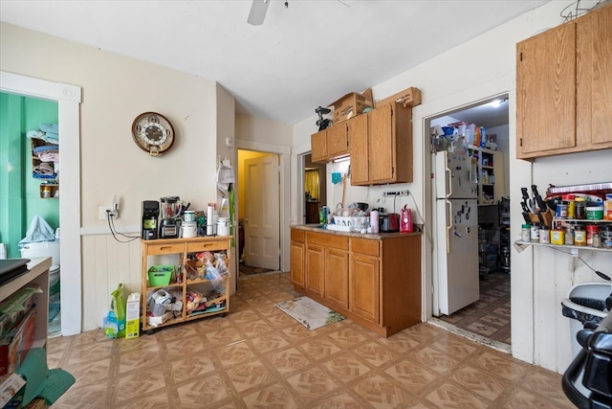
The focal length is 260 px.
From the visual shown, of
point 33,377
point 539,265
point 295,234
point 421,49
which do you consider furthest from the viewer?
point 295,234

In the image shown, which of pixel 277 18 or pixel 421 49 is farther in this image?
pixel 421 49

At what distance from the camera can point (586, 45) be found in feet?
4.99

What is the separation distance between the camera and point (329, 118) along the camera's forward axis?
157 inches

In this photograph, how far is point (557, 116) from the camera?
1624mm

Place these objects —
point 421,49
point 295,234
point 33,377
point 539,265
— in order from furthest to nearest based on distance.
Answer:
point 295,234 > point 421,49 > point 539,265 > point 33,377

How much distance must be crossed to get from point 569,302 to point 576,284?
0.26 meters

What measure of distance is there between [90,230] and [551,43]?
3.95 meters

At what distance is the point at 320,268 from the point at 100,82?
300 cm

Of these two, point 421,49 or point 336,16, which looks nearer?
point 336,16

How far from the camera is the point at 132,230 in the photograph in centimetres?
270

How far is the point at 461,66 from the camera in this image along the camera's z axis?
94.3 inches

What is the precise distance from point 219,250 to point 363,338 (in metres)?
1.71

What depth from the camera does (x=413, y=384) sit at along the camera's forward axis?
5.70ft

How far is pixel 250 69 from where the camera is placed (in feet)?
9.52

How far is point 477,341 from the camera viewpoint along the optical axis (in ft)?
7.47

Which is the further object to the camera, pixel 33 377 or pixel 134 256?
pixel 134 256

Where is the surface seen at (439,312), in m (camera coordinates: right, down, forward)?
(1.43, 1.16, 2.78)

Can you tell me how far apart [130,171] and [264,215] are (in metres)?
2.41

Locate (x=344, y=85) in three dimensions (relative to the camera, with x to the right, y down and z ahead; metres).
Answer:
(0.49, -1.49, 3.27)

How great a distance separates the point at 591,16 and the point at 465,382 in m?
2.37

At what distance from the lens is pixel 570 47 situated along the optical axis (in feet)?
5.17

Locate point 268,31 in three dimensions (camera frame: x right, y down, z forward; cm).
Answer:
(-32, -149, 223)
